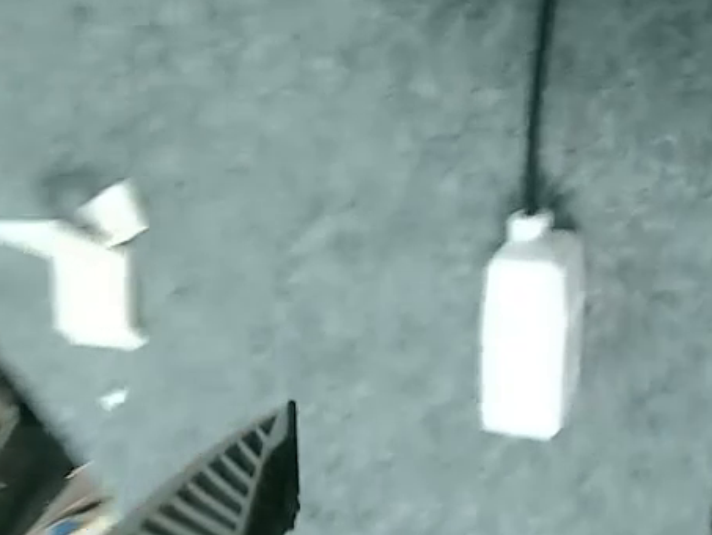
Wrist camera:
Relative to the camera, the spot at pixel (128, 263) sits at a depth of 284 millimetres.
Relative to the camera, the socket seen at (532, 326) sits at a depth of 178 millimetres.
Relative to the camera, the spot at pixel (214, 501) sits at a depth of 98 millimetres.
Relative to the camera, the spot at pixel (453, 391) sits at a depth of 229 millimetres.
